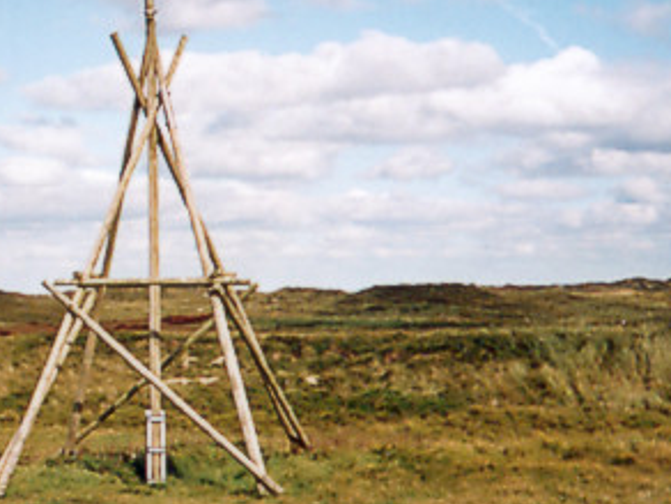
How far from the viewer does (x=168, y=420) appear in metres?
29.8

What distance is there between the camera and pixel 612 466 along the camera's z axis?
66.3 ft

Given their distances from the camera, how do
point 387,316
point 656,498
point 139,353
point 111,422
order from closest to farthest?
point 656,498, point 111,422, point 139,353, point 387,316

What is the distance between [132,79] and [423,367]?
17775 mm

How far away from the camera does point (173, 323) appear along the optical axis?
2349 inches

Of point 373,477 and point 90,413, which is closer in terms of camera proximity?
point 373,477

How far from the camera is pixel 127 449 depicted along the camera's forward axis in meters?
24.3

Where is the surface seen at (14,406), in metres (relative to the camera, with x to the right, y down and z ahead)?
(-10.31, 5.03, 32.12)

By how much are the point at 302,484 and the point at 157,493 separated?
2.71 metres

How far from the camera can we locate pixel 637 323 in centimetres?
4122

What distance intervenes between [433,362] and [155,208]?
17.0 m

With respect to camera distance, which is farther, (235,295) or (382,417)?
(382,417)

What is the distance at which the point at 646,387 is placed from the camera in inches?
1209

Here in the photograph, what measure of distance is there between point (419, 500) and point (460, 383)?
15129mm

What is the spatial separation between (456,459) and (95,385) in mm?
17034

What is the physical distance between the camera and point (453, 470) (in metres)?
20.0

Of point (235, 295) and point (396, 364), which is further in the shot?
point (396, 364)

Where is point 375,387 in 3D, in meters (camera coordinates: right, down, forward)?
(1.15, 4.25, 33.27)

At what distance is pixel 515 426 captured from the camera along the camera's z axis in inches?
1075

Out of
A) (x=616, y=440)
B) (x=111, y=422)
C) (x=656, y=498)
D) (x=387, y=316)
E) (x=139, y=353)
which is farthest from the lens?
(x=387, y=316)

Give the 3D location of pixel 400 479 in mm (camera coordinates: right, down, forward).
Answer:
(1116, 4147, 19554)

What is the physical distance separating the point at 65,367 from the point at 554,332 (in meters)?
17.1

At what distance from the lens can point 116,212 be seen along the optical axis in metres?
19.8
